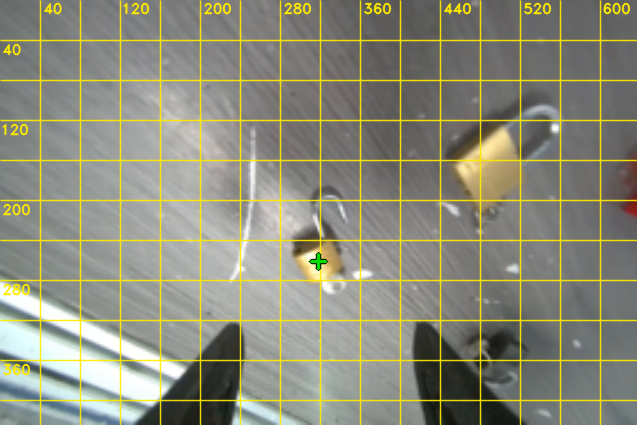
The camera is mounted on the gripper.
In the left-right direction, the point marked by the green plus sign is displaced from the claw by 0.2 cm to the left.
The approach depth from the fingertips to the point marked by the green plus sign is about 3.9 cm.
